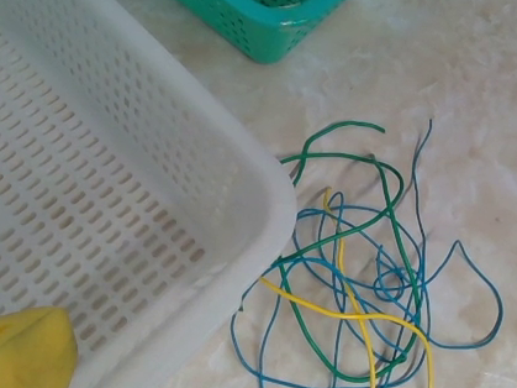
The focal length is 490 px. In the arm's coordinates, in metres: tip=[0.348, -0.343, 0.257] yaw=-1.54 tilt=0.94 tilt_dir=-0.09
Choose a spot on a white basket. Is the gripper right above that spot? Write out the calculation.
White basket: pixel (96, 190)
Going straight down, the gripper lands at: (254, 384)
Error right in the image ≈ -0.115 m
Error up in the image ≈ 0.121 m
Image right, in the arm's axes = (cos(yaw), sin(yaw)) = (cos(-1.54), sin(-1.54)) = (0.031, -1.000)
Image up, in the arm's axes = (-sin(yaw), cos(yaw)) = (1.000, 0.031)
Move = error right * image right + error up * image up = -0.115 * (0.031, -1.000) + 0.121 * (1.000, 0.031) = (0.117, 0.119) m
Goal = tip + move = (0.348, -0.343) + (0.117, 0.119) = (0.465, -0.224) m
Distance to move = sqrt(0.117^2 + 0.119^2) = 0.167 m
Lined up (within 0.02 m)? 0.167 >= 0.02, so no
